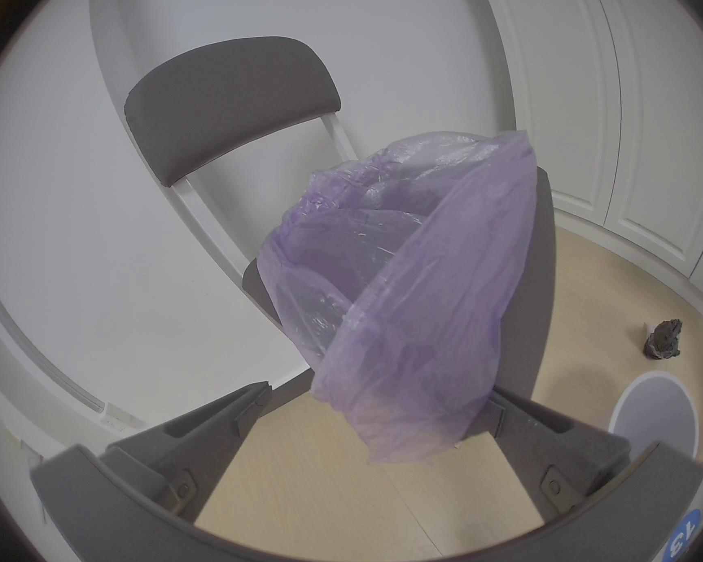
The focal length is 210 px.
Out of pixel (285, 95) and pixel (270, 254), which is closer in?
Answer:
pixel (270, 254)
Out of pixel (353, 183) and pixel (245, 221), which is closer in?
Answer:
pixel (353, 183)
Out of pixel (191, 148) and pixel (280, 213), which is closer in?
Answer:
pixel (191, 148)
What's the camera's distance to pixel (207, 378)? (Unit: centimeters)
Answer:
43.9
